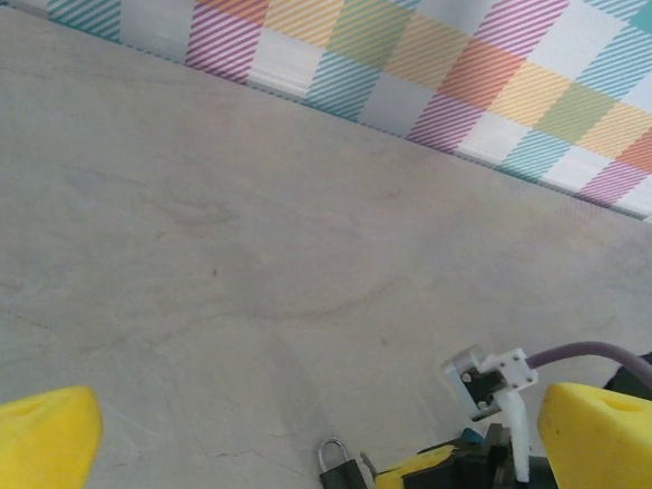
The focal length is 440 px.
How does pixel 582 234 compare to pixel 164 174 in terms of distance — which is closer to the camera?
pixel 164 174

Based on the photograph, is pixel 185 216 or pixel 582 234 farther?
pixel 582 234

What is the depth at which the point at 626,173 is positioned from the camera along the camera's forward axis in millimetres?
766

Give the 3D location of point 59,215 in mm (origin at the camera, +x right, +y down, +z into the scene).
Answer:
(-242, -26, 390)

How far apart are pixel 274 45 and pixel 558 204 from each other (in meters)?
0.529

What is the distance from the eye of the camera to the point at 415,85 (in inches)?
24.81

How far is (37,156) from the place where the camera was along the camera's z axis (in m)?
0.416

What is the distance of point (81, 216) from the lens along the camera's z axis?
0.398m

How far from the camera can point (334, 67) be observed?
23.95 inches

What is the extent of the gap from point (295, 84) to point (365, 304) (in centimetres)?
34.6

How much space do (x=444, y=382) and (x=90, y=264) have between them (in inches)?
13.90

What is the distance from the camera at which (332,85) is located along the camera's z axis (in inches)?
24.77

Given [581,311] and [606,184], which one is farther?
[606,184]

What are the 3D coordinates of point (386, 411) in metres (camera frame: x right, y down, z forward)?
(0.055, 0.153, 0.400)

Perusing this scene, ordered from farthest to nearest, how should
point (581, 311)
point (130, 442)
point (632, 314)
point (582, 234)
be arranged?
point (582, 234), point (632, 314), point (581, 311), point (130, 442)

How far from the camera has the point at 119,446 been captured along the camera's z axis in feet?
1.004

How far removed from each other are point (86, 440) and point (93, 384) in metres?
0.273

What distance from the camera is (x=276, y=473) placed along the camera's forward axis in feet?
1.099

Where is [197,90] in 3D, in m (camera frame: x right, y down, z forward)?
(-0.166, -0.200, 0.562)

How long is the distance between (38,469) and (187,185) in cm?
41.9

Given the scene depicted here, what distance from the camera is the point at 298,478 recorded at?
0.339 meters

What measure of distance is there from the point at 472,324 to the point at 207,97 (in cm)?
43.1

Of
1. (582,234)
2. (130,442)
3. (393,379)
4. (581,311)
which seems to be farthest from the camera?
(582,234)
